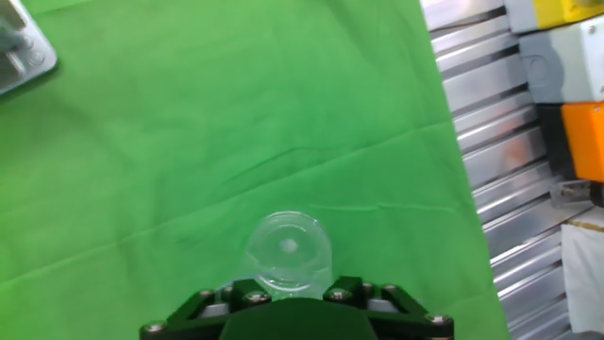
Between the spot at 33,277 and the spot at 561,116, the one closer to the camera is the spot at 33,277.
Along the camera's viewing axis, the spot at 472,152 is 42.2 cm out.
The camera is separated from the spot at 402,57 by 38.5 cm.
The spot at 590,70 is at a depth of 36.0 cm.
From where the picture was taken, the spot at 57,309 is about 33.2 cm away.
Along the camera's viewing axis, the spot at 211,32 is 34.0 cm out.
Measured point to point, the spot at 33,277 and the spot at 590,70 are 47.7 cm apart.
